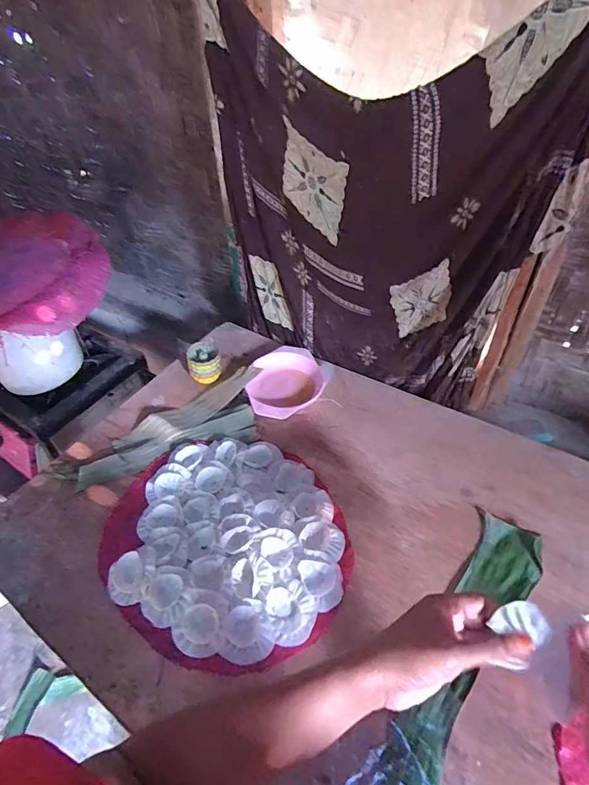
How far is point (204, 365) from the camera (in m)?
0.829
